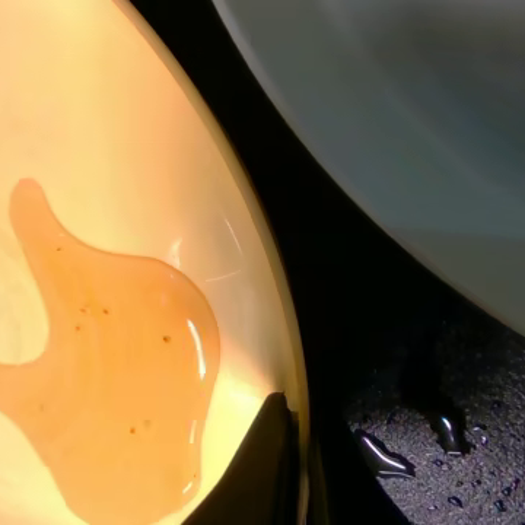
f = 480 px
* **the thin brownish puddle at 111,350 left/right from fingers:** Left 3.8 centimetres
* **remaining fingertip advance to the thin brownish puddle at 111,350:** 1.0 centimetres
